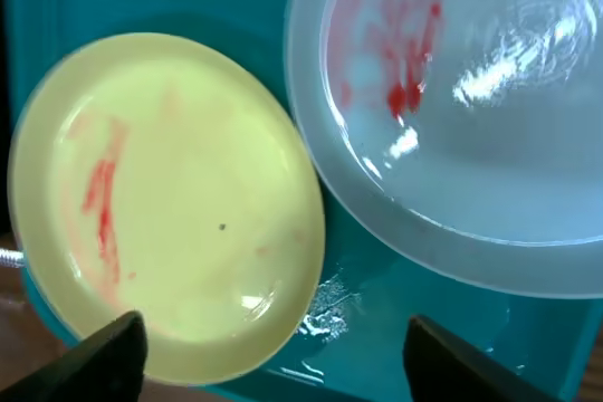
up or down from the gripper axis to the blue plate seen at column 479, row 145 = up
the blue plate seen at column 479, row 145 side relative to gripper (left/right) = right
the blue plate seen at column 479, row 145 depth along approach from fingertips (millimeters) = 79
